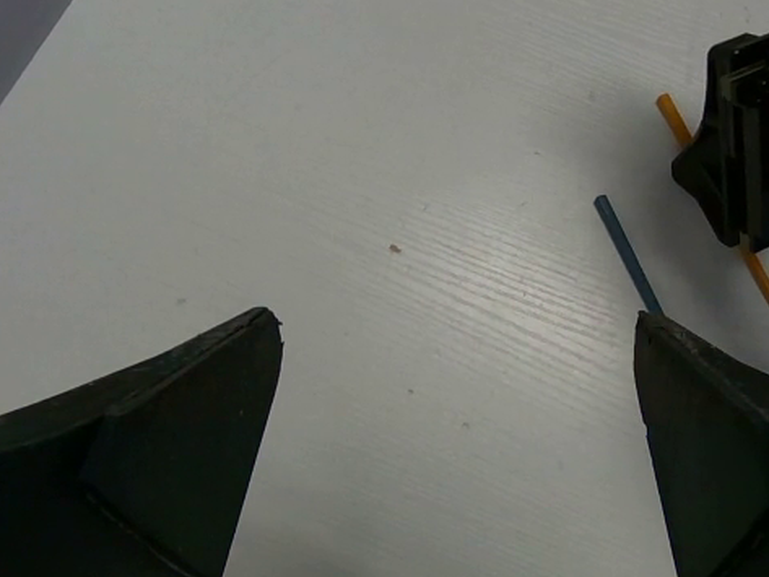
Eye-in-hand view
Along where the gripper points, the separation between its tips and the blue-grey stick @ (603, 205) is 18 cm.
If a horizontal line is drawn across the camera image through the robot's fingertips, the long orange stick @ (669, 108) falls above it.
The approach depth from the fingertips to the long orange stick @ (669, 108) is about 23 cm.
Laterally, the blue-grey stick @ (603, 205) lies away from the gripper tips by 8 cm to the right.
